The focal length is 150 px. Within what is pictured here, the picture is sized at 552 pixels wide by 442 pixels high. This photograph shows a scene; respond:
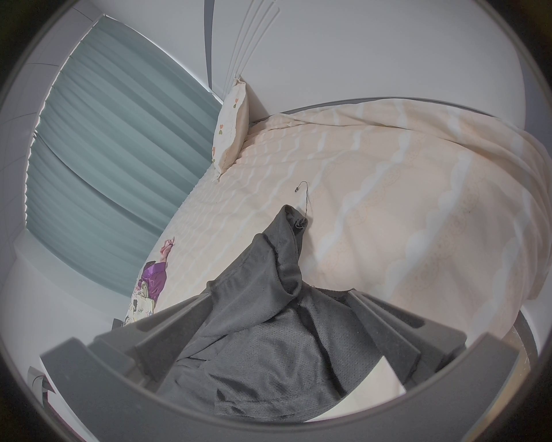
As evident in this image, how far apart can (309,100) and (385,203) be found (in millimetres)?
363

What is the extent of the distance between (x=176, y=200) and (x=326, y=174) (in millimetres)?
1758

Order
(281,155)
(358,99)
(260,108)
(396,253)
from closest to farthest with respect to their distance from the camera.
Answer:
(396,253) → (358,99) → (281,155) → (260,108)

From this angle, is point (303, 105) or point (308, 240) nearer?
point (308, 240)

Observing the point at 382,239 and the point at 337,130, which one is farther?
the point at 337,130

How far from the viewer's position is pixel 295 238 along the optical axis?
17.6 cm

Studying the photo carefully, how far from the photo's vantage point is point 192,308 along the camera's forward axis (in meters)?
0.07

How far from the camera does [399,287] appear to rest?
0.282 ft

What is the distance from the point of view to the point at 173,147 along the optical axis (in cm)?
122.0

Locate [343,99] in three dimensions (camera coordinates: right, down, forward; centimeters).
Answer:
(14.2, -25.2, 23.6)

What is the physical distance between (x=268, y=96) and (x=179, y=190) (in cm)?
145.0

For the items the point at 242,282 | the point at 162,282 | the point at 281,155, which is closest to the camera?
the point at 242,282

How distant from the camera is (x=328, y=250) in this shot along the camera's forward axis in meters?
0.15

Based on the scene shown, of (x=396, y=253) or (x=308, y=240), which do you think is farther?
(x=308, y=240)

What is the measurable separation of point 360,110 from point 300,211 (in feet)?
0.68

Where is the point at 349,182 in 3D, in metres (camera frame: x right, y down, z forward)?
(0.088, -0.046, 0.162)

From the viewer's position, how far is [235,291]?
0.559 ft

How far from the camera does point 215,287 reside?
19.8 cm

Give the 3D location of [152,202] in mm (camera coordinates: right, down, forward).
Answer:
(-1372, -212, 1361)

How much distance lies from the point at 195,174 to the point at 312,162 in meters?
1.58

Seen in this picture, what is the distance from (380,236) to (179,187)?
1.79 m

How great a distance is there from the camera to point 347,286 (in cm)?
11.4

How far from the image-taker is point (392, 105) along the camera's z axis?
139mm
